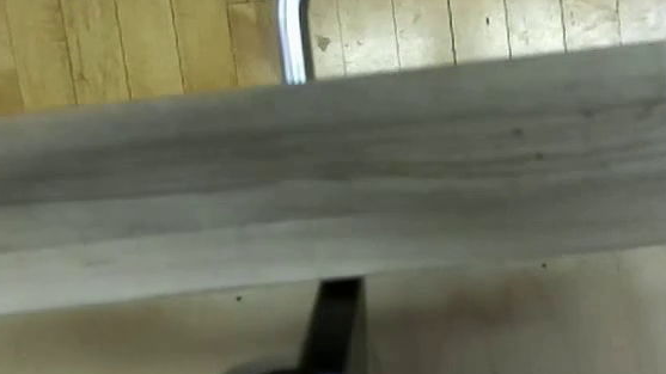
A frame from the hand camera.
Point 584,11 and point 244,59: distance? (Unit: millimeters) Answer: 357 millimeters
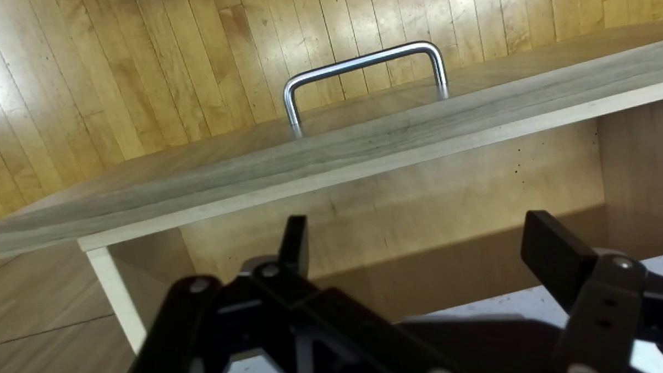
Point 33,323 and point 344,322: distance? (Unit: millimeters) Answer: 462 millimeters
